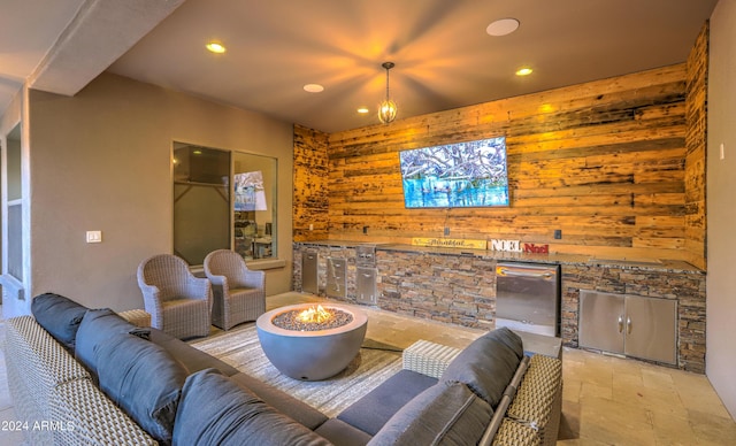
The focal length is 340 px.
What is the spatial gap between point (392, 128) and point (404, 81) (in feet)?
5.60

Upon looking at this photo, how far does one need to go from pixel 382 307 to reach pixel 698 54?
443 cm

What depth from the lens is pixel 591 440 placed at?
212cm

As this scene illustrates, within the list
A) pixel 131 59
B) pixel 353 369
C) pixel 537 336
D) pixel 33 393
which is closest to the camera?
pixel 33 393

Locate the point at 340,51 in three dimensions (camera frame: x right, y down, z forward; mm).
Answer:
(-269, -1709, 3348)

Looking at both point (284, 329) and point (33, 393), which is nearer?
point (33, 393)

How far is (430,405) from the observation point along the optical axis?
100 cm

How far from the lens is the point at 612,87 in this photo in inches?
156

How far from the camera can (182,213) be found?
4.61 m

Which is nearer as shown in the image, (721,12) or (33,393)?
(33,393)

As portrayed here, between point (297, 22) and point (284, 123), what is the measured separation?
3.07m

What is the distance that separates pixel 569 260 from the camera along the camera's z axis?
367 cm

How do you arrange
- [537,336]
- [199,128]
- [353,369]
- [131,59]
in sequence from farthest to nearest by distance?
[199,128] > [131,59] > [353,369] > [537,336]

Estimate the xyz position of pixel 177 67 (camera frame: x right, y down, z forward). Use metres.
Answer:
(-2.07, -1.69, 3.66)

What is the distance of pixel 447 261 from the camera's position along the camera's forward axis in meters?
4.38

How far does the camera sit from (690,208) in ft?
11.3

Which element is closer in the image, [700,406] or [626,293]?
[700,406]

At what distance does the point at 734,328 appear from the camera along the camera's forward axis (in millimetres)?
2324

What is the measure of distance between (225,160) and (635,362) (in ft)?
18.3

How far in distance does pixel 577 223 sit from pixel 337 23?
360cm

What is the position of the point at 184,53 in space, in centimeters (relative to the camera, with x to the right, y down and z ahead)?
(-182, -168, 334)

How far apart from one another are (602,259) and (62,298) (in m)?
4.88

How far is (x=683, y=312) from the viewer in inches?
121
